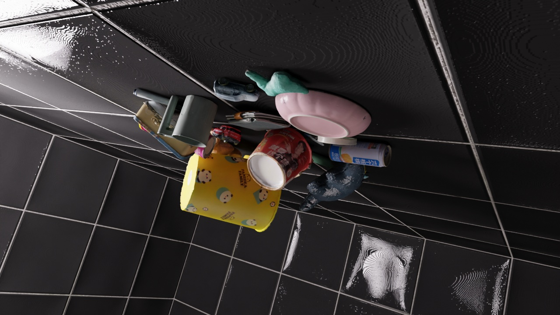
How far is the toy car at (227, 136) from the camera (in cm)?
113.1
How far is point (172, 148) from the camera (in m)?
1.085
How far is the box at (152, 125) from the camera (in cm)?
103.4
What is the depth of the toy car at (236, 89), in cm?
78.0
